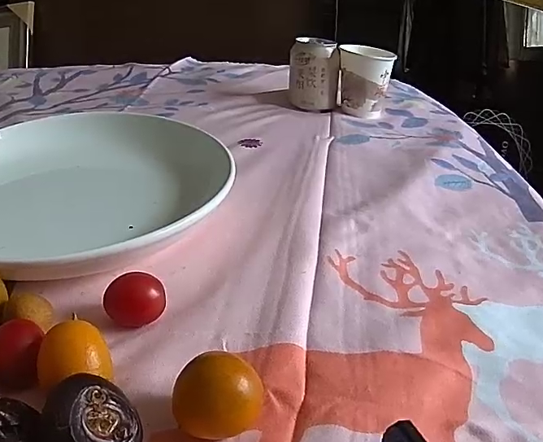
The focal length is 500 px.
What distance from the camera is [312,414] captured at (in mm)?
216

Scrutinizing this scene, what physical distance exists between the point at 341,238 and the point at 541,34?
4.246 ft

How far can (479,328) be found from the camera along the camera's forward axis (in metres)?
0.280

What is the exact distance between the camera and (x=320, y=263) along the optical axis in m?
0.328

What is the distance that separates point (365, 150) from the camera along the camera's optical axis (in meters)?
0.516

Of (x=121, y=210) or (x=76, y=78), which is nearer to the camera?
(x=121, y=210)

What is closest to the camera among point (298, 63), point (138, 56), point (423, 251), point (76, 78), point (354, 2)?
point (423, 251)

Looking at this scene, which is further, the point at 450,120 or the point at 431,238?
the point at 450,120

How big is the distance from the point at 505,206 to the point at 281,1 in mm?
1063

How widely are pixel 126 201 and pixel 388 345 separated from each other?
0.223m

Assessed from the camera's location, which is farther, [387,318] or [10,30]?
[10,30]

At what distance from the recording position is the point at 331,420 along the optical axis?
21.3 cm

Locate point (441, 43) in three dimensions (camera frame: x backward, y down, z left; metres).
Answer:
(-1.267, -0.491, -0.479)

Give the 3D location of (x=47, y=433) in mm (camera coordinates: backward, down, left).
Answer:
(-162, 79, 83)

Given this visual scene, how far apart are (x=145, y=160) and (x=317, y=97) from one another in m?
0.282

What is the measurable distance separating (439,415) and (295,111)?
18.54 inches

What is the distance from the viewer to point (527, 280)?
0.327m

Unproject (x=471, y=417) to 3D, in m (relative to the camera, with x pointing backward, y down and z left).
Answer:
(-0.221, 0.092, -0.102)

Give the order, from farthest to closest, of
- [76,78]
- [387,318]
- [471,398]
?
[76,78] → [387,318] → [471,398]

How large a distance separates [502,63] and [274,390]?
135.9 cm

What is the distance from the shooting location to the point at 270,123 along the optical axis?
0.580 metres

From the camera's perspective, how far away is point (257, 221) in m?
0.370

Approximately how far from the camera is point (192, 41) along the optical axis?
133.8cm
